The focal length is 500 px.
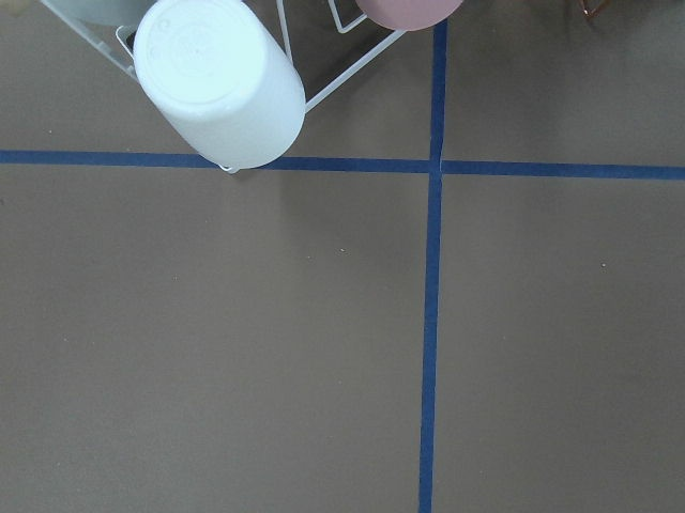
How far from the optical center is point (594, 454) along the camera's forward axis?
37.1cm

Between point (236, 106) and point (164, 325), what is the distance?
0.217 meters

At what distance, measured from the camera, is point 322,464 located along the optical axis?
1.231ft

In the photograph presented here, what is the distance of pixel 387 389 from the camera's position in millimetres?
373

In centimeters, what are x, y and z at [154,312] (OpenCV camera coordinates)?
(-14.2, 4.0, 37.5)

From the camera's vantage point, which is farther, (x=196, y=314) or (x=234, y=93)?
(x=196, y=314)

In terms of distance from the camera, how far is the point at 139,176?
373 millimetres

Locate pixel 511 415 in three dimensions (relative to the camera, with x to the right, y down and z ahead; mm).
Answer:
(125, 116, 371)

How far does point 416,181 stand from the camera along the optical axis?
36.9 cm

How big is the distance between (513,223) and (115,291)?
30.2 cm

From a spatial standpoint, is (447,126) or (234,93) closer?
(234,93)

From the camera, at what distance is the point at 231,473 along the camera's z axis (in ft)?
1.237

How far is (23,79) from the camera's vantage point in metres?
0.374

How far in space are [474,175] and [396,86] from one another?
0.288 ft

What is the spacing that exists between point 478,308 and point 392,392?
0.090m

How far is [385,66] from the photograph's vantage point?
0.367 metres

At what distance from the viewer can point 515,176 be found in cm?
36.7

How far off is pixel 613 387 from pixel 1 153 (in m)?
0.492

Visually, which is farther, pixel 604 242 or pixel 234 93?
pixel 604 242

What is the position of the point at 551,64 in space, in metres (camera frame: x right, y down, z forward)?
(0.153, -0.143, 0.364)

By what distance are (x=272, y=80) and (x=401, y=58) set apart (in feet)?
0.566
